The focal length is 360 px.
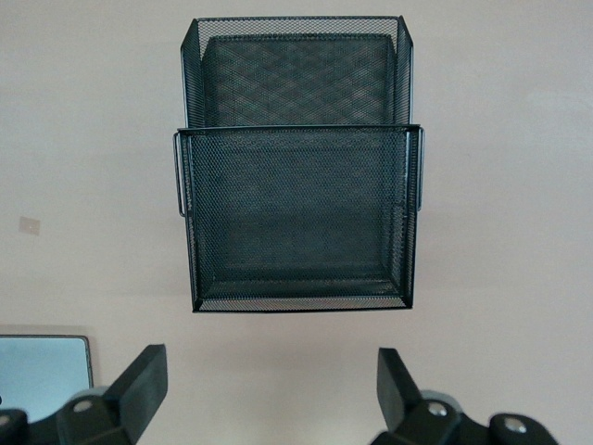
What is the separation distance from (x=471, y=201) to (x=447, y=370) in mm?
278

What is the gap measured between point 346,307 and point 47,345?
0.492 m

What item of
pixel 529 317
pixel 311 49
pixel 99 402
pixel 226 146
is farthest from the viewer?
pixel 529 317

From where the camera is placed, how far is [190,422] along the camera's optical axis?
59.8 cm

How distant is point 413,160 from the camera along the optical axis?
38.5 centimetres

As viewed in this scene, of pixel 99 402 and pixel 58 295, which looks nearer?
pixel 99 402

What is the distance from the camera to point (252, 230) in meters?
0.533

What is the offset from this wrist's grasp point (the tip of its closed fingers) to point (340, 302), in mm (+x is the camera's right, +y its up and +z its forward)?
(58, -30, 243)

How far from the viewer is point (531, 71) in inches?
19.71

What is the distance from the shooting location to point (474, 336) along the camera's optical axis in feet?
1.880

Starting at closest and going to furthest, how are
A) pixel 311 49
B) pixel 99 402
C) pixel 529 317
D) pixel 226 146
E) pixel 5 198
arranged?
1. pixel 99 402
2. pixel 226 146
3. pixel 311 49
4. pixel 5 198
5. pixel 529 317

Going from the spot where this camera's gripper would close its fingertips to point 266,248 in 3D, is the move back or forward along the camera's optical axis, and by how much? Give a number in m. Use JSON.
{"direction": "forward", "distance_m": 0.375}

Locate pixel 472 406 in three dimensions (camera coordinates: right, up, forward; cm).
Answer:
(29.0, -30.6, 59.5)

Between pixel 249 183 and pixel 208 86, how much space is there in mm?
140

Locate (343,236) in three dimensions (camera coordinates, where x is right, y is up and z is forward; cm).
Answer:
(6.6, -1.9, 53.6)

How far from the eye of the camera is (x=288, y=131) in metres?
0.377

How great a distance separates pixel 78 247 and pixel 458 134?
1.934 ft

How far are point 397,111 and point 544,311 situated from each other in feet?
1.348

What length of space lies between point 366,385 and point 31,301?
1.807 feet

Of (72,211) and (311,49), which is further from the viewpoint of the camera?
(72,211)

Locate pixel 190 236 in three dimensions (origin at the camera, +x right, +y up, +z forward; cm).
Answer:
(-11.9, -1.4, 39.4)

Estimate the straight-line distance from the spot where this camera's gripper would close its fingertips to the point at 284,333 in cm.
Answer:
42.0

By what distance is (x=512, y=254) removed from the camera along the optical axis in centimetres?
54.9

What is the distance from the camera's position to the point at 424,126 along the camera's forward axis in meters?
0.514

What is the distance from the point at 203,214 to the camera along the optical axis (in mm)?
408

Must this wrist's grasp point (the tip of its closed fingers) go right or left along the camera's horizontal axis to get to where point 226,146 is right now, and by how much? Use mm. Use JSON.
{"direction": "left", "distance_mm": 69}
